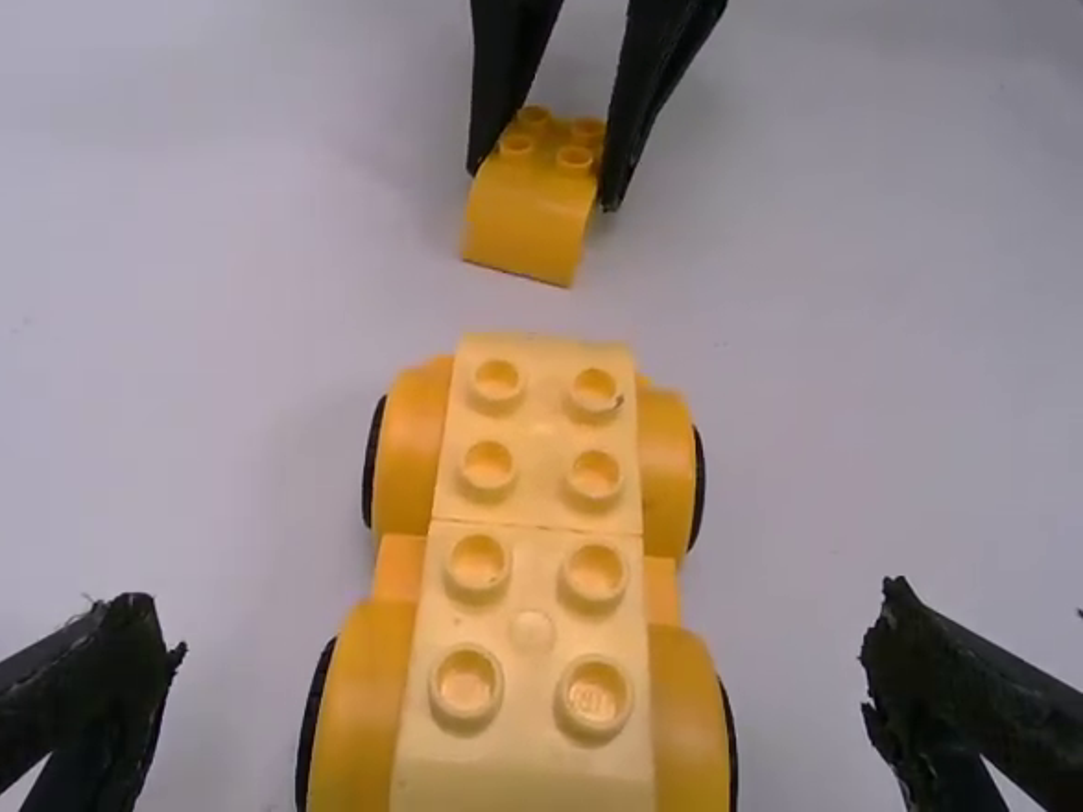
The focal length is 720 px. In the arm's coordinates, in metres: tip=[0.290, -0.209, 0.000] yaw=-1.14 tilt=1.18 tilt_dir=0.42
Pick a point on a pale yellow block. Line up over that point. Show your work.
Pale yellow block: at (526, 709)
Where the gripper would land: (512, 648)
Offset right in the image: about 0.002 m
Offset up in the image: about -0.008 m
Image right, in the arm's axes = (cos(yaw), sin(yaw)) = (cos(-1.14), sin(-1.14)) = (0.418, -0.909)
Image up, in the arm's axes = (-sin(yaw), cos(yaw)) = (0.909, 0.418)
Move = offset right * image right + offset up * image up = 0.002 * (0.418, -0.909) + (-0.008) * (0.909, 0.418) = (-0.006, -0.005) m
New position = tip + move = (0.290, -0.209) + (-0.006, -0.005) = (0.284, -0.214) m
Distance to move = sqrt((-0.006)^2 + (-0.005)^2) = 0.008 m
Already lined up (within 0.02 m)? 0.008 < 0.02, so yes
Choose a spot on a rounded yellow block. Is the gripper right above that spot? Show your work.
Rounded yellow block: at (371, 656)
Where the gripper would land: (512, 648)
Offset right in the image: about -0.020 m
Offset up in the image: about 0.002 m
Image right, in the arm's axes = (cos(yaw), sin(yaw)) = (cos(-1.14), sin(-1.14)) = (0.418, -0.909)
Image up, in the arm's axes = (-sin(yaw), cos(yaw)) = (0.909, 0.418)
Move = offset right * image right + offset up * image up = -0.020 * (0.418, -0.909) + 0.002 * (0.909, 0.418) = (-0.007, 0.019) m
New position = tip + move = (0.290, -0.209) + (-0.007, 0.019) = (0.283, -0.190) m
Distance to move = sqrt((-0.007)^2 + 0.019^2) = 0.02025 m
Lined up (within 0.02 m)? 0.02025 >= 0.02, so no
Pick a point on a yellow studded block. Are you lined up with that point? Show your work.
Yellow studded block: at (532, 202)
Where the gripper would land: (512, 648)
Offset right in the image: about 0.007 m
Offset up in the image: about 0.121 m
Image right, in the arm's axes = (cos(yaw), sin(yaw)) = (cos(-1.14), sin(-1.14)) = (0.418, -0.909)
Image up, in the arm's axes = (-sin(yaw), cos(yaw)) = (0.909, 0.418)
Move = offset right * image right + offset up * image up = 0.007 * (0.418, -0.909) + 0.121 * (0.909, 0.418) = (0.113, 0.044) m
New position = tip + move = (0.290, -0.209) + (0.113, 0.044) = (0.403, -0.165) m
Distance to move = sqrt(0.113^2 + 0.044^2) = 0.121 m
Lined up (within 0.02 m)? 0.121 >= 0.02, so no
